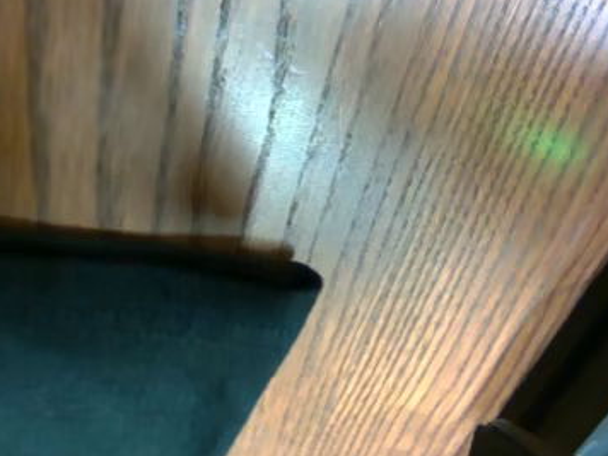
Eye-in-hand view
Q1. From this vantage point, how far off is point <361, 439> in cm?
A1. 18.8 cm

Q2. What depth does the camera see point <234, 74> at in cm?
A2. 9.7 cm

Q3. Identify the one closer to the camera: point <465, 369> or point <140, 357>.
A3. Point <140, 357>

Q4. Work out how far point <426, 420> is from the camera's viewpoint. (in cm)
A4. 20.1 cm

